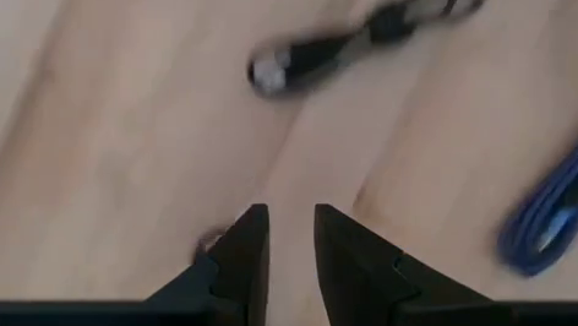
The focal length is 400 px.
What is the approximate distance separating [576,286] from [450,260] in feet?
0.227

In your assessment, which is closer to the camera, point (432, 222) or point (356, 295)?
point (356, 295)

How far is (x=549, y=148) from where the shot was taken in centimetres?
21.9

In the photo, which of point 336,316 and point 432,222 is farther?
point 432,222

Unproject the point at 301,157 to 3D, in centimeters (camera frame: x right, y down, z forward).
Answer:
(0.6, -0.3, 21.2)

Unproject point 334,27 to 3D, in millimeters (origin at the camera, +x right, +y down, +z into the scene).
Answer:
(24, -71, 209)

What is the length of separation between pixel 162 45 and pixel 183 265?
0.388 feet

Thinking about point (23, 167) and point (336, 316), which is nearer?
point (336, 316)

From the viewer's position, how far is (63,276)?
0.209 metres

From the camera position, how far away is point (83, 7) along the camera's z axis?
20.1cm

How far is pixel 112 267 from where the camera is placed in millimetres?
210

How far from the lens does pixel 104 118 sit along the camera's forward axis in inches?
8.07

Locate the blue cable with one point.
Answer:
(572, 188)

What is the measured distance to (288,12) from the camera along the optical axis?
20.7 centimetres

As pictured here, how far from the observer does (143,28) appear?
8.00 inches

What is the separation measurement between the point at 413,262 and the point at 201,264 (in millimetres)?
38

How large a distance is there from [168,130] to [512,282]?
202 mm

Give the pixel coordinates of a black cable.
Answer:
[365,31]

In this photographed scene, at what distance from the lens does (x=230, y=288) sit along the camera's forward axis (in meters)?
0.062
